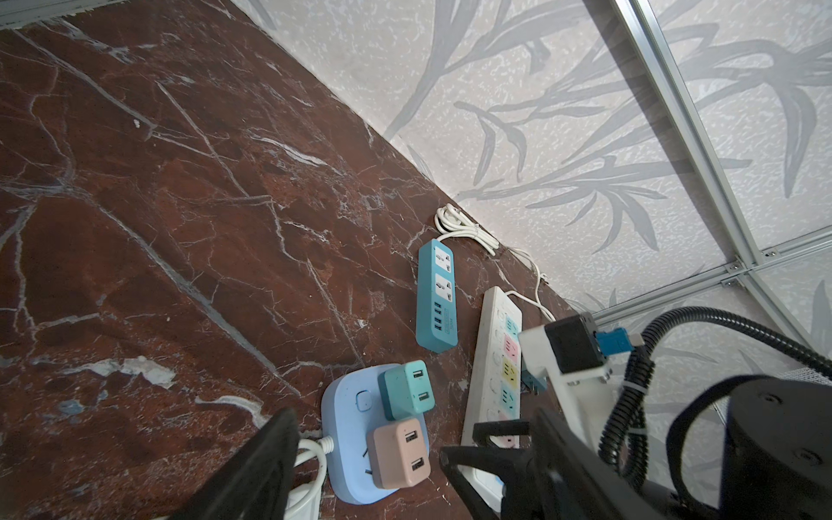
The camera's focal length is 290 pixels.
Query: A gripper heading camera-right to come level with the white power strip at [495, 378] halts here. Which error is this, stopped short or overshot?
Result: Stopped short.
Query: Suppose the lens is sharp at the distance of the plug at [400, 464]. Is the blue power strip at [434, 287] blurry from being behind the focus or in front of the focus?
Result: Behind the focus.
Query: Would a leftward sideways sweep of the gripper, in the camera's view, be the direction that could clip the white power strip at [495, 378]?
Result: No.
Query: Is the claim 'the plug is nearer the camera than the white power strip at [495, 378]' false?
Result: No.
